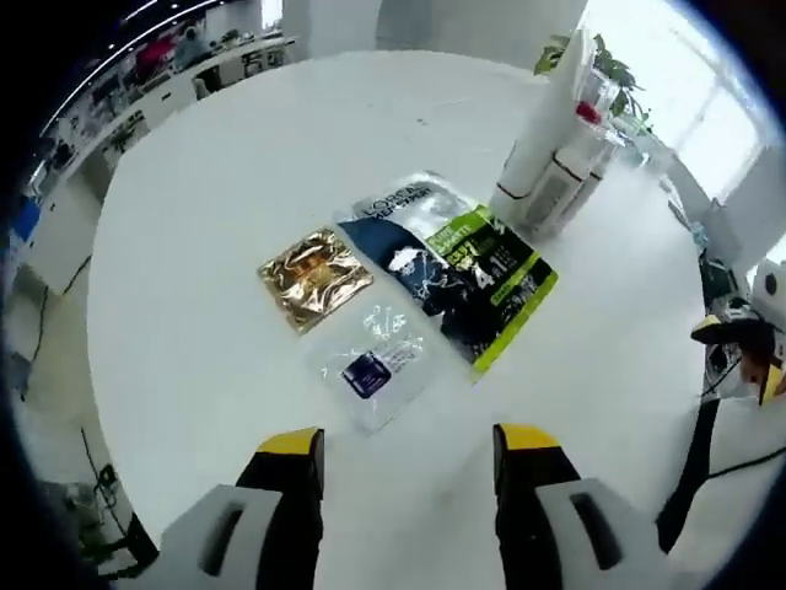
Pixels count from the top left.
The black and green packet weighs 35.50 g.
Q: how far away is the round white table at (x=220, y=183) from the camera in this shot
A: 19.5 cm
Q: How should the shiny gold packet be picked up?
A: Grip it gently by an edge so that the thin wrapper isn't torn or its contents squashed.
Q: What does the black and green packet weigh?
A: The black and green packet weighs 35.50 g.
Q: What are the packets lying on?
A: They are lying on a smooth white tabletop.
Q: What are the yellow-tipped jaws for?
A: They are used for gripping and picking up objects.
